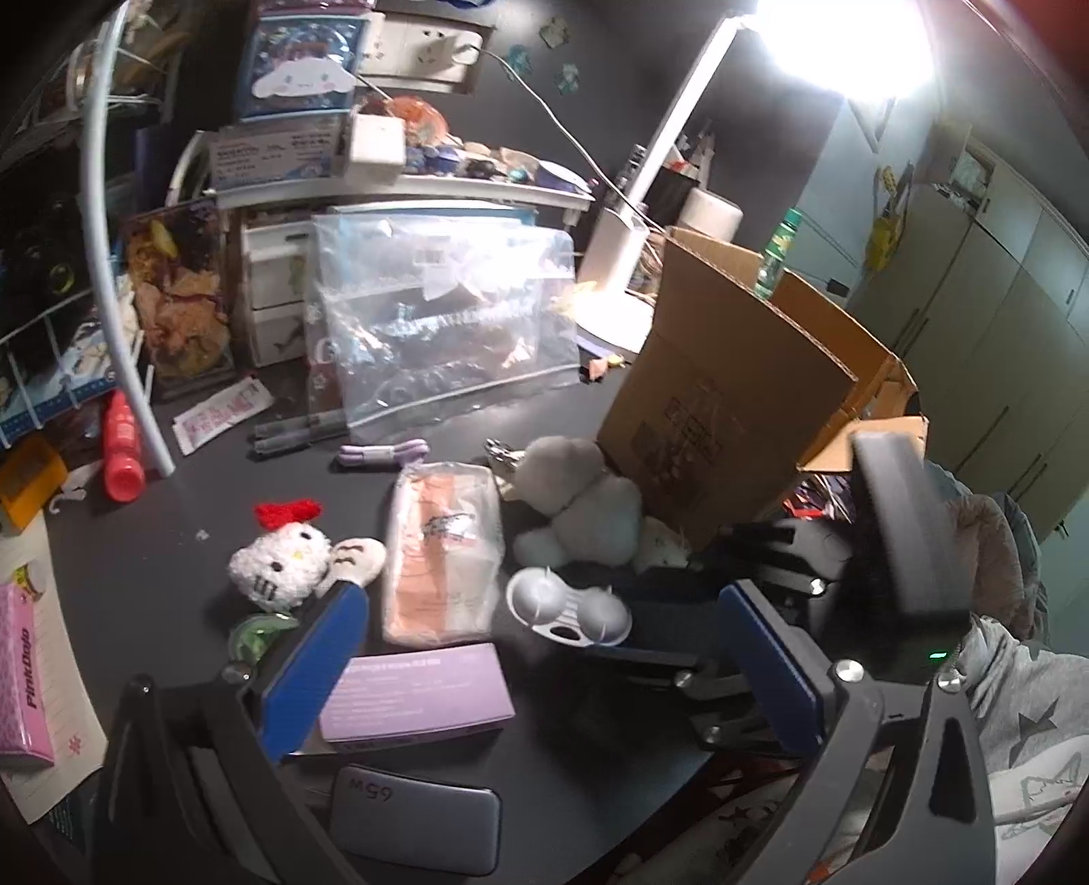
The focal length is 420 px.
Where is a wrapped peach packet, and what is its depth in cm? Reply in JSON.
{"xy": [442, 551], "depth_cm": 21.8}
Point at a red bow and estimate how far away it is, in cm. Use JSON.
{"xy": [288, 515], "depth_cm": 19.4}
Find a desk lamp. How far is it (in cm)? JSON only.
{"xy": [612, 259], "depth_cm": 45.6}
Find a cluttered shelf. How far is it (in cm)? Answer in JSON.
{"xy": [401, 184], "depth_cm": 25.5}
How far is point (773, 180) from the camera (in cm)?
46.7
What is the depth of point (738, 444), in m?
0.227
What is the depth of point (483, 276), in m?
0.303
